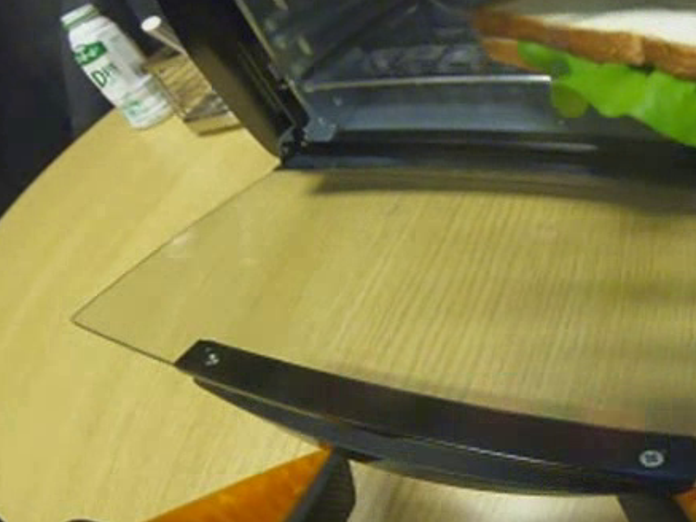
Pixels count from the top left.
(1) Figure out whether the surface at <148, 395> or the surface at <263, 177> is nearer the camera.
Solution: the surface at <148, 395>
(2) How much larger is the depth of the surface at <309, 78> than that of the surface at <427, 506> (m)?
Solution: 0.130 metres
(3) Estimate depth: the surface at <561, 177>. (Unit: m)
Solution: 0.234 metres
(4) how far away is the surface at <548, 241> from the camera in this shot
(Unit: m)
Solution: 0.236 metres
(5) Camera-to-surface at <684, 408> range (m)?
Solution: 0.156 metres
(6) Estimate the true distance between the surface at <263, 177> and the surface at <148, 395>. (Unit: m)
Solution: 0.191 metres
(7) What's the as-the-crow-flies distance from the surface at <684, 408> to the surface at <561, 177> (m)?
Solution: 0.137 metres
